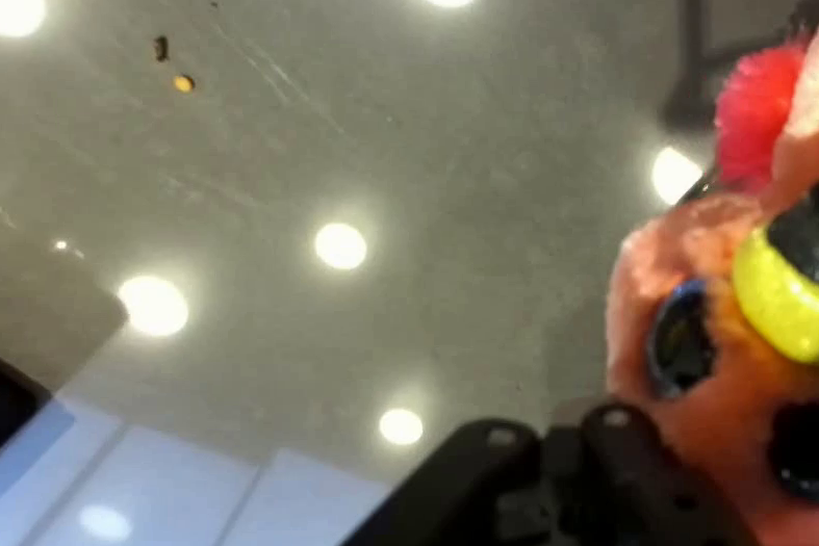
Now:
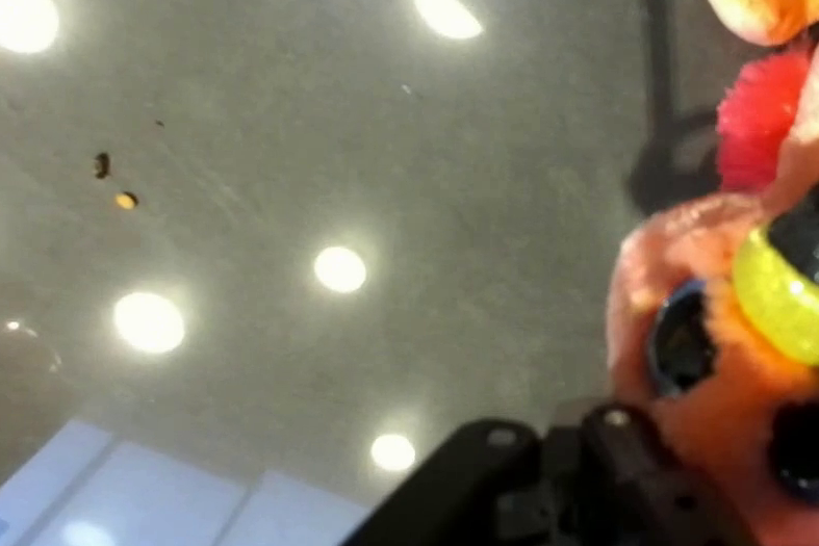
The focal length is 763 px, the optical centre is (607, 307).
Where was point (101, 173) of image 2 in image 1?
[161, 56]
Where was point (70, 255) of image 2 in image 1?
[132, 139]
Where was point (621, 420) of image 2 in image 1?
on the gripper
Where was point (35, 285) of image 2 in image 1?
[100, 171]
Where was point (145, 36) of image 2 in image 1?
out of view
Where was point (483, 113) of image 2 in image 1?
out of view
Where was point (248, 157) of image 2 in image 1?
[296, 34]
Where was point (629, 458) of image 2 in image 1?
on the gripper
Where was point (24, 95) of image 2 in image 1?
out of view
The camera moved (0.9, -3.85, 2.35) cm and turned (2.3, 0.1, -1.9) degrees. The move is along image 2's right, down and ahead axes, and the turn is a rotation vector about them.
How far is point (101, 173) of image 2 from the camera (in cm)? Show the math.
Match in image 1: (161, 56)
Lens distortion: small
Without the rotation = (161, 56) rotated by (-2.3, -0.1, 1.9) degrees = (173, 75)
Parallax in y = 75 - 173 = -98 px
Pixels from centre = 75 - 307 = -232 px
Depth = (focal length * move down - pixels from centre * move ahead) / parallax = (763 * (-3.85) - (-232) * 2.35) / (-98) = (-2937.55 - (-545.2)) / (-98) = -2392.35 / (-98) = 24.4 cm
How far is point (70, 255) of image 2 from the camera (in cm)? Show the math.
Match in image 1: (132, 139)
Lens distortion: small
Without the rotation = (132, 139) rotated by (-2.3, -0.1, 1.9) degrees = (139, 155)
Parallax in y = 155 - 255 = -100 px
Pixels from centre = 155 - 307 = -152 px
Depth = (focal length * move down - pixels from centre * move ahead) / parallax = (763 * (-3.85) - (-152) * 2.35) / (-100) = (-2937.55 - (-357.2)) / (-100) = -2580.35 / (-100) = 25.8 cm
